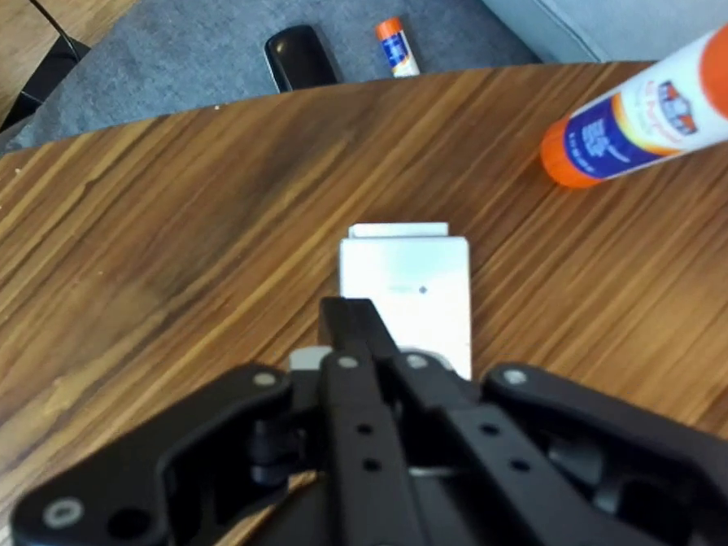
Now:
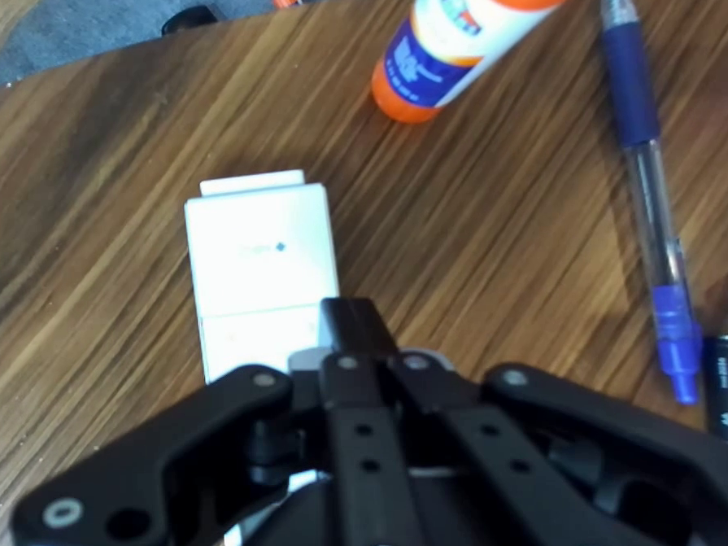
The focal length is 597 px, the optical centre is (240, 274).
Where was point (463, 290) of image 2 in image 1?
[599, 345]
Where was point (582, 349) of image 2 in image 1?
[703, 413]
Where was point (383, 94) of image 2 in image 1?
[555, 160]
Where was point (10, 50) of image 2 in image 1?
[113, 42]
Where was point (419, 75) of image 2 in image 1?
[606, 153]
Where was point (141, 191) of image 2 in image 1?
[320, 217]
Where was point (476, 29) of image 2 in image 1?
[690, 130]
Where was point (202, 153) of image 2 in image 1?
[379, 189]
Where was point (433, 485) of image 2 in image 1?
on the gripper
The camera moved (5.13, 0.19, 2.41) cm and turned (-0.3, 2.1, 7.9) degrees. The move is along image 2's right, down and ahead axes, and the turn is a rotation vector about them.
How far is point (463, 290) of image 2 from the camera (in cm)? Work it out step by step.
Same point in image 1: (599, 345)
Lens distortion: small
With the camera's turn undone = (599, 345) rotated by (0.3, -2.1, -7.9) degrees = (576, 293)
Shift in x = 576 - 463 = 113 px
Pixels from centre = 576 - 240 = 336 px
Depth = (focal length × move right - pixels from centre × move ahead) / shift = (597 × 5.13 - 336 × 2.41) / 113 = (3062.61 - 809.76) / 113 = 2252.85 / 113 = 19.9 cm
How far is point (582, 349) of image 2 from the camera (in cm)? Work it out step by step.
Same point in image 1: (703, 413)
Lens distortion: small
With the camera's turn undone = (703, 413) rotated by (0.3, -2.1, -7.9) degrees = (682, 344)
Shift in x = 682 - 582 = 100 px
Pixels from centre = 682 - 240 = 442 px
Depth = (focal length × move right - pixels from centre × move ahead) / shift = (597 × 5.13 - 442 × 2.41) / 100 = (3062.61 - 1065.22) / 100 = 1997.39 / 100 = 20.0 cm
